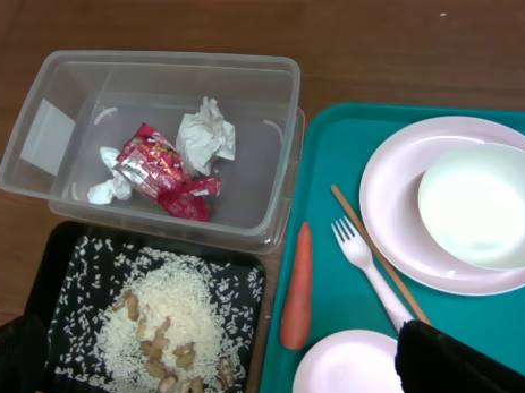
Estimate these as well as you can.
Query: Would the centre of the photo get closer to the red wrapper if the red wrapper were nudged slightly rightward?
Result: Yes.
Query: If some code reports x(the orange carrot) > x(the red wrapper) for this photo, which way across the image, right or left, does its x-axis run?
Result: Right.
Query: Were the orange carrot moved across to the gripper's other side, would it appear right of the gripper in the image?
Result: No.
